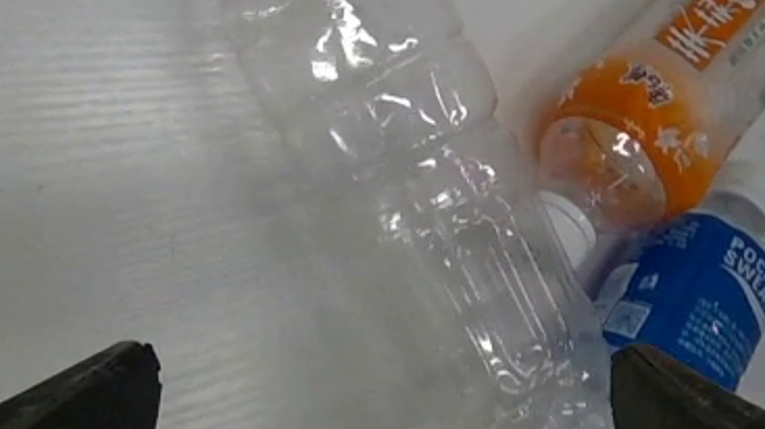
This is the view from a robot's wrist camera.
If this photo were placed immediately to the left of another photo, would the bottle at pixel 634,144 be closer to the join than to this photo's outer edge?
a: no b: yes
b: yes
Pulling the bottle at pixel 634,144 toward the side edge of the photo it's closest to: left or right?
a: right b: left
a: right
